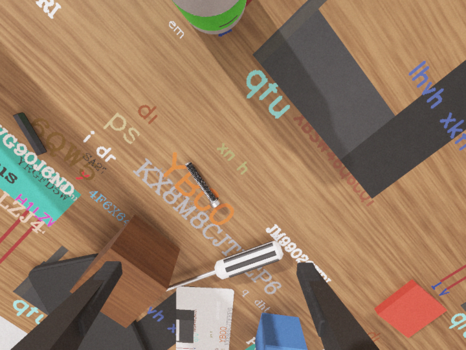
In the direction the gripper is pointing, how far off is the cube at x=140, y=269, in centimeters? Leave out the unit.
5.1

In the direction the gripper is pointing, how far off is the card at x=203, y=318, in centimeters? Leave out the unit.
10.4

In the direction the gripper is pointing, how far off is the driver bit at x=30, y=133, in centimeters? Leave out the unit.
9.1

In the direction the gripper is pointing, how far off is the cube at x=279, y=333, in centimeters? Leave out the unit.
8.2

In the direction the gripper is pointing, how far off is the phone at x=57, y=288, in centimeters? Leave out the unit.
9.6

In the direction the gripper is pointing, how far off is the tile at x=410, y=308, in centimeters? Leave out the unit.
9.6

